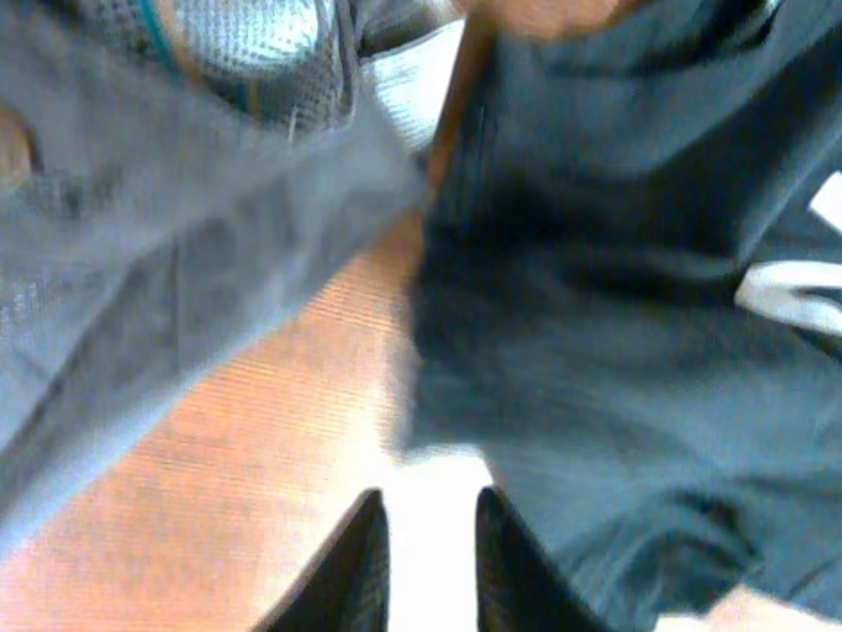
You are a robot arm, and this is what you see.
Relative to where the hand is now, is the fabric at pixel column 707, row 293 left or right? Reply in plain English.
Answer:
Right!
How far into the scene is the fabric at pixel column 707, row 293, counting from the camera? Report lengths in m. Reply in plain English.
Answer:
0.21 metres or so.
